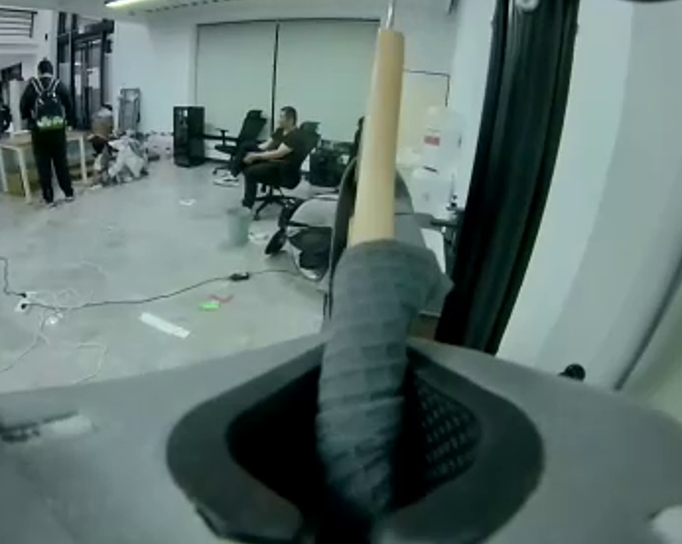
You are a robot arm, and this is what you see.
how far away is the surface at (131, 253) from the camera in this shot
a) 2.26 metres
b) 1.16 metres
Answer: a
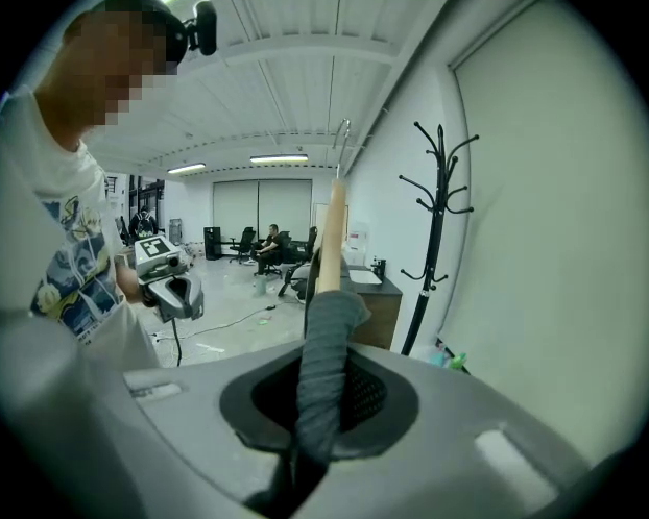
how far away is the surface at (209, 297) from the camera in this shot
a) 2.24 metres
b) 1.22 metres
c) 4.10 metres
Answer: a
